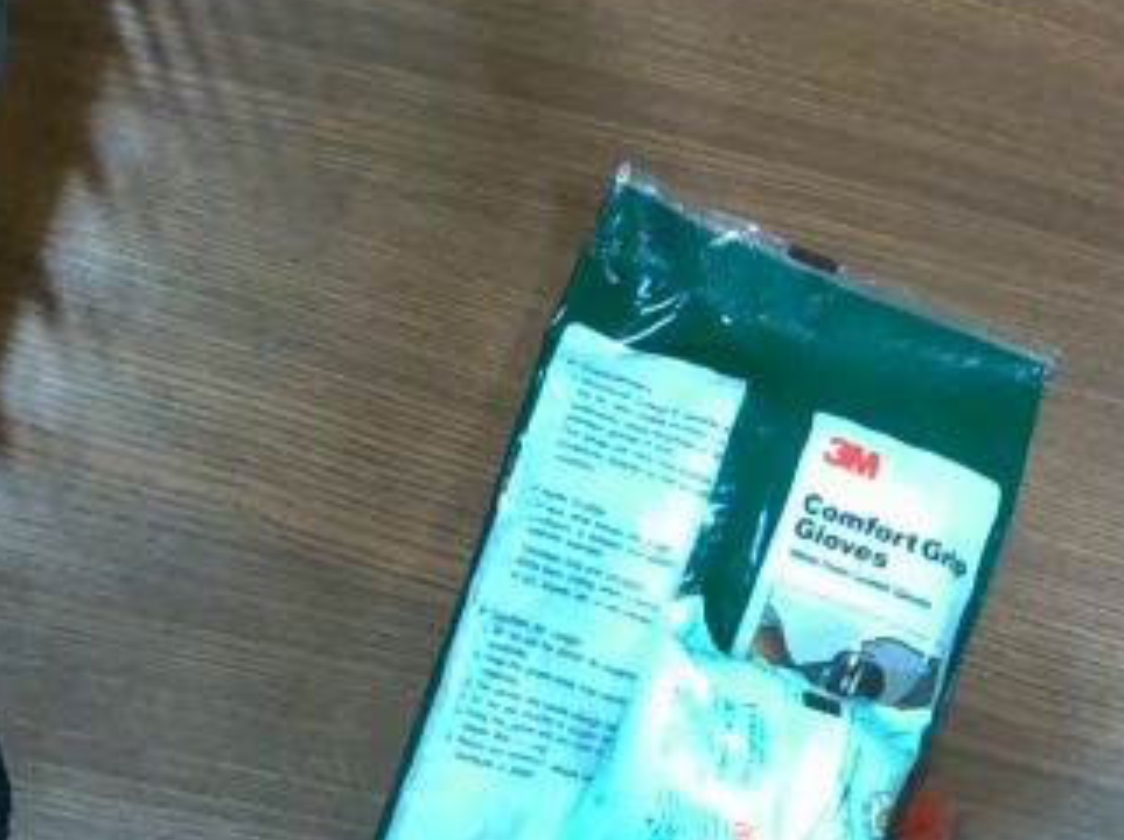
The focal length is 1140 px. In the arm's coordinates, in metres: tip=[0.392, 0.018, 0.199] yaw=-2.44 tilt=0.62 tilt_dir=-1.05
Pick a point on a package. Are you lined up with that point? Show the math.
Package: at (761, 467)
Spot straight below the gripper: (497, 605)
Offset right in the picture ~ 0.069 m
Offset up in the picture ~ 0.036 m
Picture right, in the arm's axes = (cos(yaw), sin(yaw)) = (cos(-2.44), sin(-2.44)) = (-0.764, -0.645)
Picture up, in the arm's axes = (-sin(yaw), cos(yaw)) = (0.645, -0.764)
Move = offset right * picture right + offset up * picture up = 0.069 * (-0.764, -0.645) + 0.036 * (0.645, -0.764) = (-0.029, -0.072) m
Target = tip + move = (0.392, 0.018) + (-0.029, -0.072) = (0.363, -0.054) m
Distance to move = sqrt((-0.029)**2 + (-0.072)**2) = 0.078 m
Lined up (within 0.02 m)? 0.078 >= 0.02, so no
